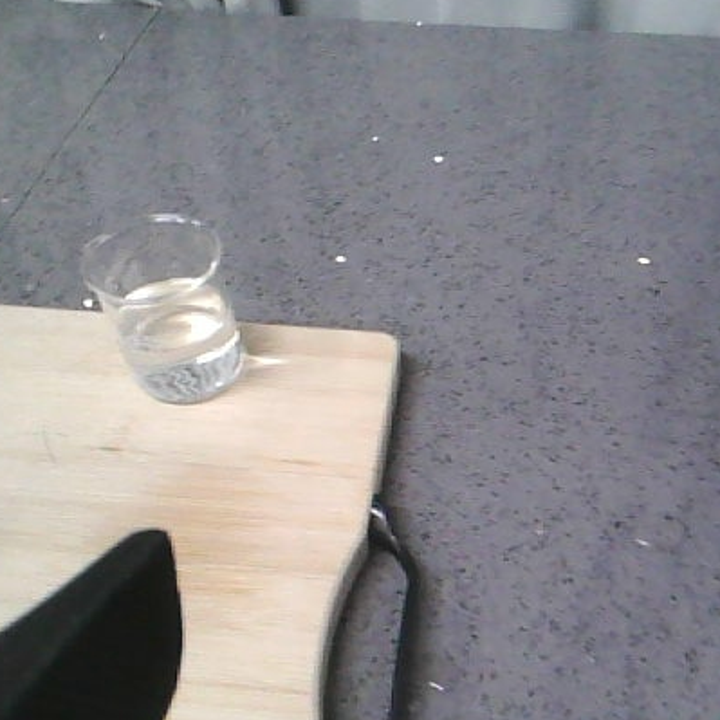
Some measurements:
**Question:** Starting from the middle of the photo, should the arm slide right or left to avoid the wooden board at x=29, y=453?
**Answer:** Right.

**Question:** From which side should air be blown at the wooden board at x=29, y=453 to move it away from the photo's middle, left or right?
**Answer:** Right.

